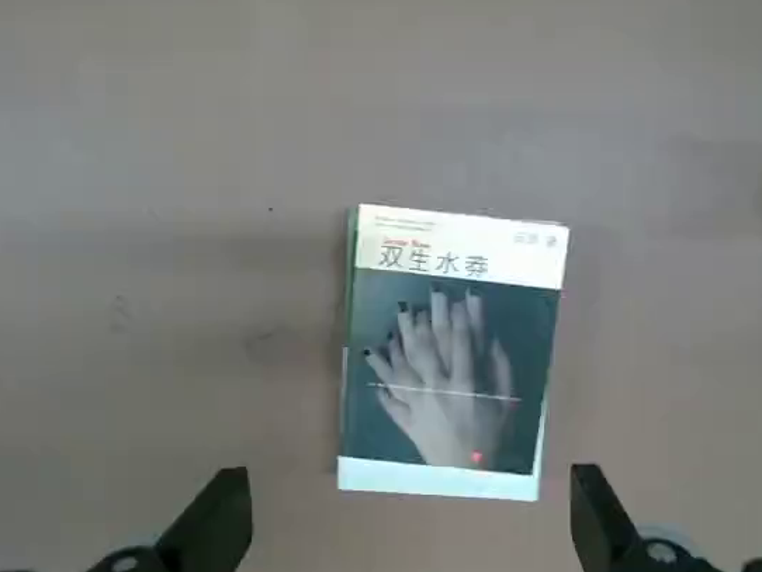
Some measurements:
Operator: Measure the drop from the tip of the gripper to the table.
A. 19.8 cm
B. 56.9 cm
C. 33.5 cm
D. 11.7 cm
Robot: C. 33.5 cm
